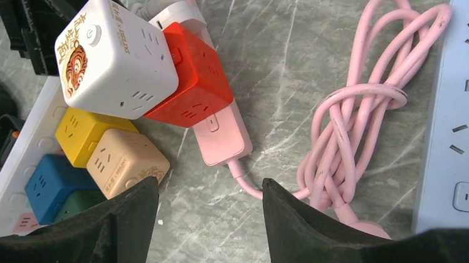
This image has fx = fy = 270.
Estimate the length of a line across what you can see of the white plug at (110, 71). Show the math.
Actual span ≈ 7.2 cm
Edge pixels: (87, 110), (143, 20)
Span in pixels = √((143 − 87)² + (110 − 20)²) = 106 px
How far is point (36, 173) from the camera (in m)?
0.316
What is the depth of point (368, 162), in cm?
20.2
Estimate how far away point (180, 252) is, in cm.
29.2
